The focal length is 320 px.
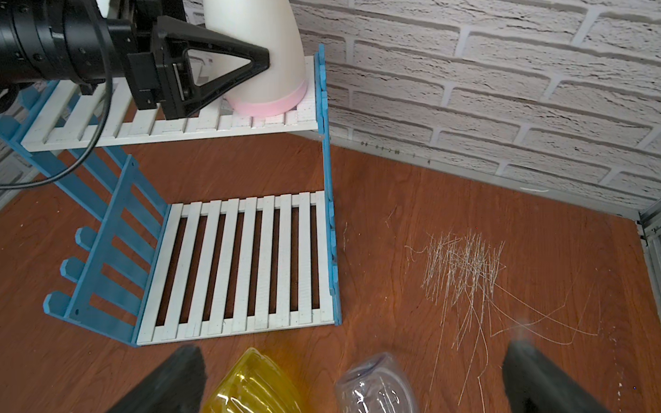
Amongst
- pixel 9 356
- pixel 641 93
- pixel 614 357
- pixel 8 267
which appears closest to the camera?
pixel 641 93

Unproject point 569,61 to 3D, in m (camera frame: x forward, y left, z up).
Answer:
(0.408, -0.340, 0.192)

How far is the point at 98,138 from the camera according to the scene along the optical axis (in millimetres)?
301

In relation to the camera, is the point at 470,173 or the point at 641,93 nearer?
the point at 641,93

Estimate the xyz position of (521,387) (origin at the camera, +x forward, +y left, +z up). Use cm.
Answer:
(8.8, -5.4, -4.7)

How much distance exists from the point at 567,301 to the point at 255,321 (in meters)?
0.483

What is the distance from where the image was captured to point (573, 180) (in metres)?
0.560

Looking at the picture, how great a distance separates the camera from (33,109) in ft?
1.088

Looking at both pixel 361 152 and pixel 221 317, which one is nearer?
pixel 221 317

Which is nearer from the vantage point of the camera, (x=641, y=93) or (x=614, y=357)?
(x=641, y=93)

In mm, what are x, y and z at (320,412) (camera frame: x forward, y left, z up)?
(442, 11, -252)

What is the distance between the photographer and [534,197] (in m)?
0.578

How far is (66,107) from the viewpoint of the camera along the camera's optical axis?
1.109ft

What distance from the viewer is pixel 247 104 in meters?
0.300

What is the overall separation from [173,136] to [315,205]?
304 millimetres

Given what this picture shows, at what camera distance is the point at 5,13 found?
0.724 feet

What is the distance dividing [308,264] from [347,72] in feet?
1.047

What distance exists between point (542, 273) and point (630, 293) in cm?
13.6

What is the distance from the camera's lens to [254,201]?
0.592 metres

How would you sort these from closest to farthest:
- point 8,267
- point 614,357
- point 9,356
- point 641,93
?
point 641,93
point 614,357
point 9,356
point 8,267

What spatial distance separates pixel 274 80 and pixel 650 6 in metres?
0.451

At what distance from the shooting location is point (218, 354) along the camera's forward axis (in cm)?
48.3

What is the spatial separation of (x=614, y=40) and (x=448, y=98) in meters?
0.227
